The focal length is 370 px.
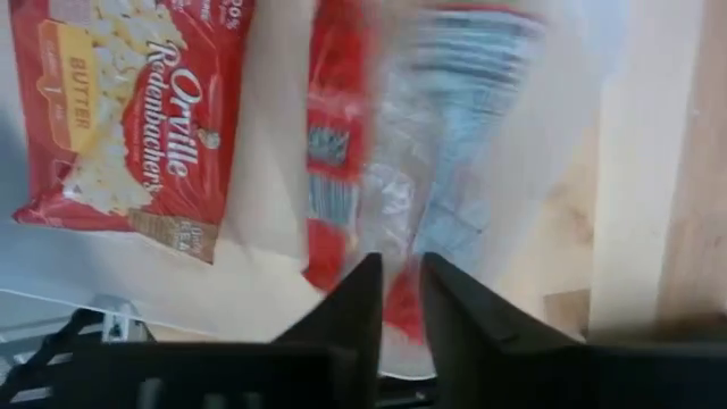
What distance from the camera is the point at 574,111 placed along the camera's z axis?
0.164 metres

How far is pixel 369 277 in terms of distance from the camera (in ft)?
0.284

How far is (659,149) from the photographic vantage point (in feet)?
0.536

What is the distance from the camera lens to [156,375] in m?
0.034

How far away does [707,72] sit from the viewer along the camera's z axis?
5.96 inches

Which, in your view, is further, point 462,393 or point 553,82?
point 553,82

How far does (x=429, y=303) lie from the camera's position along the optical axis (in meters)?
0.091

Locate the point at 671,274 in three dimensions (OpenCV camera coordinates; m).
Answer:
(0.169, 0.038, 0.200)

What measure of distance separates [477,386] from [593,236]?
15.5 centimetres

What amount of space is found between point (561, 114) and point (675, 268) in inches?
4.49

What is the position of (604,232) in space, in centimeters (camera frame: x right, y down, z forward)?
(12.1, 1.3, 18.3)

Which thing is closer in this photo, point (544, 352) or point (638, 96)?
point (544, 352)

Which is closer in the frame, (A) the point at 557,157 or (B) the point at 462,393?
(B) the point at 462,393

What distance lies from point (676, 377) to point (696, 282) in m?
0.232

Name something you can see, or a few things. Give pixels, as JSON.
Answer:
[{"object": "silver-blue bag", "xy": [399, 312]}, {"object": "yellow-picture butter bag", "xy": [138, 114]}]

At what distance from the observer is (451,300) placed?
7.5 cm

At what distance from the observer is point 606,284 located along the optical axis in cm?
20.2

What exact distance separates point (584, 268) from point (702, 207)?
60 mm
